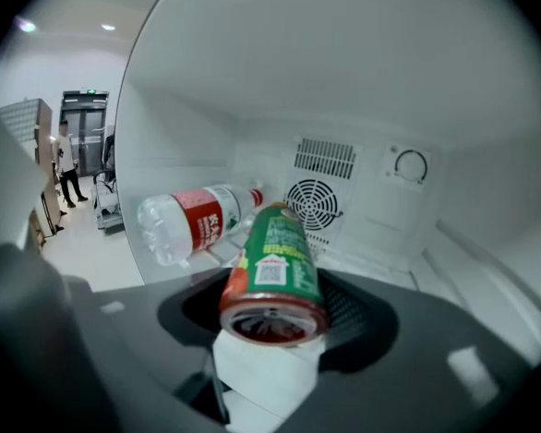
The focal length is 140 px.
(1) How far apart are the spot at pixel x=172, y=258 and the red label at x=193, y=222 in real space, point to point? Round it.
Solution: around 4 cm
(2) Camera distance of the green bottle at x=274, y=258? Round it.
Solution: around 7 cm
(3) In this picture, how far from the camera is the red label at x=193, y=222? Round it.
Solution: around 11 cm
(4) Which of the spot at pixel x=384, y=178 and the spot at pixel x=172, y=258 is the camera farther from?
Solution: the spot at pixel x=384, y=178
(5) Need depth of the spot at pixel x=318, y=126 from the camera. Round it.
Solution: around 18 cm
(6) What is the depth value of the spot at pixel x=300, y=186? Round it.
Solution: around 21 cm
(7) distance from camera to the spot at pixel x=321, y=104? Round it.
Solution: around 13 cm
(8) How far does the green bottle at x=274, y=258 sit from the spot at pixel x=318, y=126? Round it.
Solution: around 20 cm
